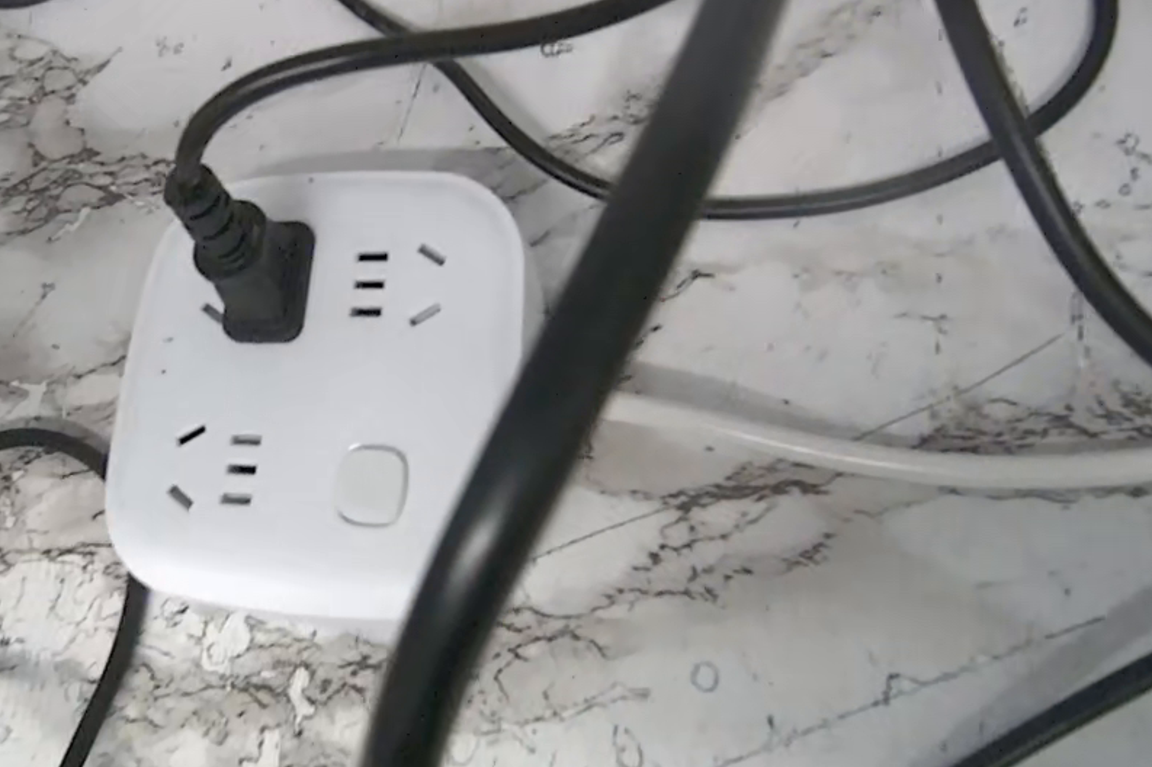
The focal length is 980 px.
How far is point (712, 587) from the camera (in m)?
0.21
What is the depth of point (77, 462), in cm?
27.3
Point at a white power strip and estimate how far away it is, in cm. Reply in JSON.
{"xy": [298, 452], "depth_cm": 22.0}
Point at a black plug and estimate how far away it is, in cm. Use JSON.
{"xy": [250, 253], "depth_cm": 21.0}
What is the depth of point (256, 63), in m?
0.30
